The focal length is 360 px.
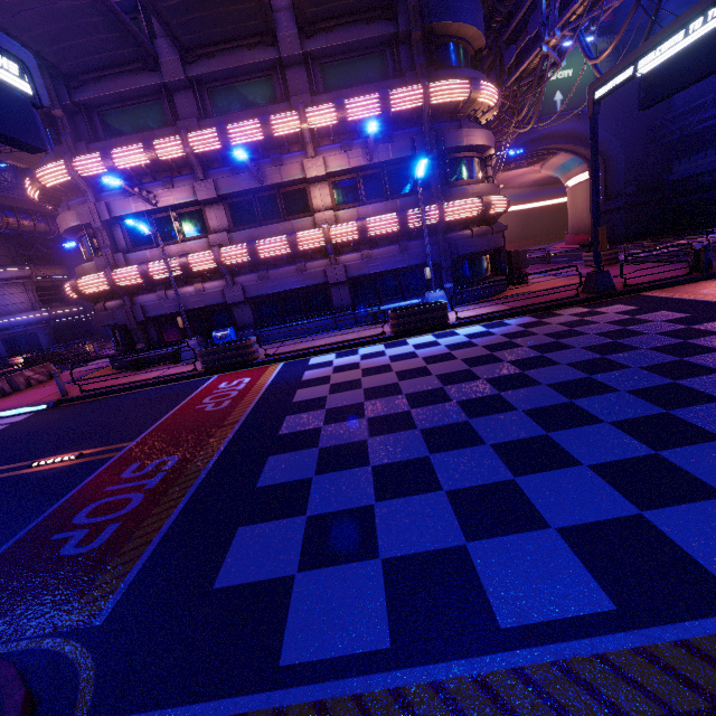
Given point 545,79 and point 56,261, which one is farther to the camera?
point 56,261

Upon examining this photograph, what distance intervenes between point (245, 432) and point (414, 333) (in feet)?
26.1

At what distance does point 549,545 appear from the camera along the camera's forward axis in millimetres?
3533

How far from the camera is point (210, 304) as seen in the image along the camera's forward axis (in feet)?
57.2

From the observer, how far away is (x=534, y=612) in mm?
2939

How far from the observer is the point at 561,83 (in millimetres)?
33812

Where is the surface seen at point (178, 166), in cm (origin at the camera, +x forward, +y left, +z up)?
(1590, 797, 852)

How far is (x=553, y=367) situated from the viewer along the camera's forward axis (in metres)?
7.99

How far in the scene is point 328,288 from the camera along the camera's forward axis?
1786cm

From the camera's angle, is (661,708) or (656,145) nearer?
(661,708)

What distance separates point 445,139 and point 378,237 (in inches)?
201

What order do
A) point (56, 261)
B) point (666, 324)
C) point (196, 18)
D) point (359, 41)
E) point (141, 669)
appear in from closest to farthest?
point (141, 669), point (666, 324), point (196, 18), point (359, 41), point (56, 261)

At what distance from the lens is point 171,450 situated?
762 centimetres

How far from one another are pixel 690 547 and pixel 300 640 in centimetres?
357

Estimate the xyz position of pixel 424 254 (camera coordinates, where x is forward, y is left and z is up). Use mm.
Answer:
(17047, -3170, 4928)

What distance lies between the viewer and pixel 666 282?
13461 millimetres

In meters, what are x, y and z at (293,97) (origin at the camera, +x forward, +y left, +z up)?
(15.24, 2.74, 11.07)

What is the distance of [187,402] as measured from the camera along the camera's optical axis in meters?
11.0

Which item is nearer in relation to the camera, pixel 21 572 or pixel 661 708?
pixel 661 708

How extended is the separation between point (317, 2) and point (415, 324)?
505 inches

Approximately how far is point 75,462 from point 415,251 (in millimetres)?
14758

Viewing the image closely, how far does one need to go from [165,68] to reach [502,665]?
20.9 m

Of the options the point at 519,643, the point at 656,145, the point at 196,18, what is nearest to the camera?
the point at 519,643
